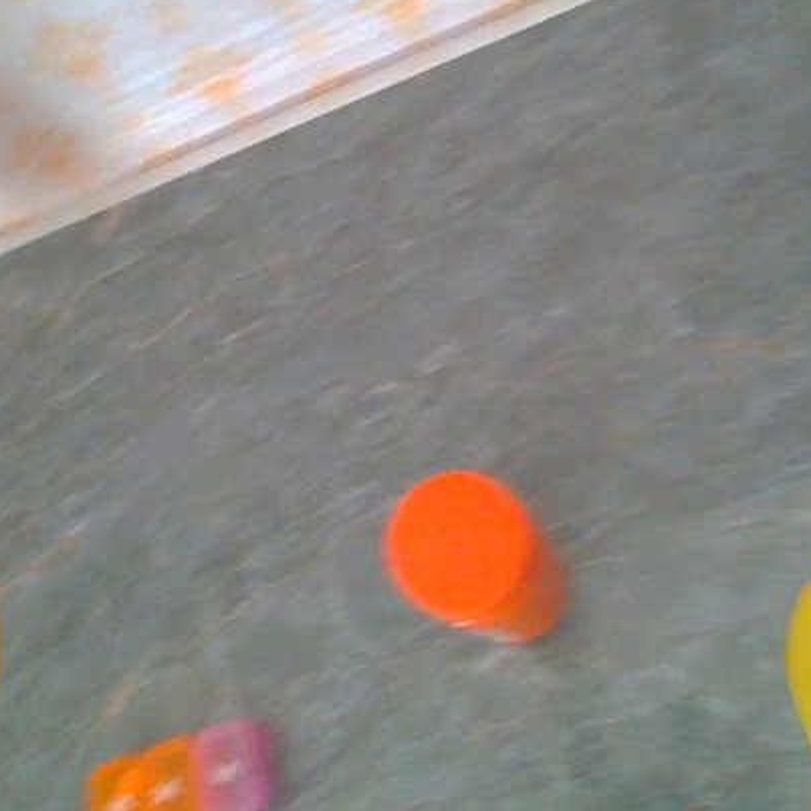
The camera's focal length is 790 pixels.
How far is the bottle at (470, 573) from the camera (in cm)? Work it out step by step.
Real span ≈ 5.2 cm
Edge pixels: (452, 624), (505, 482)
Span in pixels = √((505 − 452)² + (624 − 482)²) = 152 px
Depth = focal length × real span ÷ span in pixels = 790 × 5.2 ÷ 152 = 27.0 cm
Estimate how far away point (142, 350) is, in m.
0.513
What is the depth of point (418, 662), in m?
0.368
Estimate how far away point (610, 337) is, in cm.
40.9
